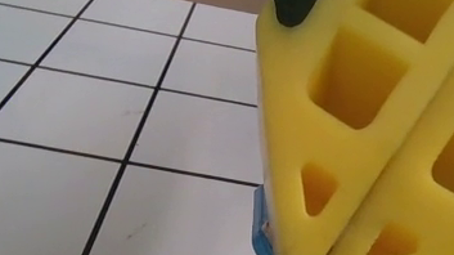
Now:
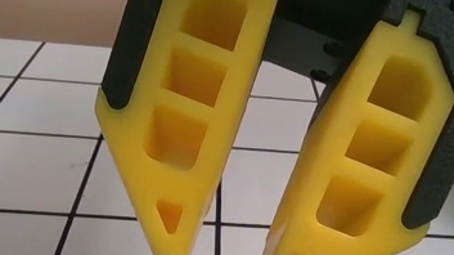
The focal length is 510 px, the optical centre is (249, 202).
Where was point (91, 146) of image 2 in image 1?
[148, 95]
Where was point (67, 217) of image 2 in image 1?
[120, 163]
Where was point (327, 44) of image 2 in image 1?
moved
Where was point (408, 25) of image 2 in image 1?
moved
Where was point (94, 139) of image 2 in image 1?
[151, 88]
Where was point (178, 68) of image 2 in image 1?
moved
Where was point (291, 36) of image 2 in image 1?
moved
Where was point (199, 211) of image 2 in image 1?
moved
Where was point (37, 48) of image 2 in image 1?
out of view
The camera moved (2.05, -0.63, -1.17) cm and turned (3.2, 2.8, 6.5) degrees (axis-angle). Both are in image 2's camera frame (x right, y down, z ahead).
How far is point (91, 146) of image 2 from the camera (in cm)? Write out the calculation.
Same point in image 1: (148, 95)
Lens distortion: small
Corrected for the turn = (148, 95) rotated by (-3.2, -2.8, -6.5) degrees = (113, 137)
Shift in x = 113 - 91 = 22 px
Pixels from centre = 113 - 249 = -136 px
Depth = (focal length × move right - pixels from centre × move ahead) / shift = (510 × 2.05 - (-136) × (-1.17)) / 22 = (1045.5 - 159.12) / 22 = 886.38 / 22 = 40.3 cm
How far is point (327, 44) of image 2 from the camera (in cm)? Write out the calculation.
Same point in image 1: it moved, so can't triangulate
Depth ≈ 13.3 cm
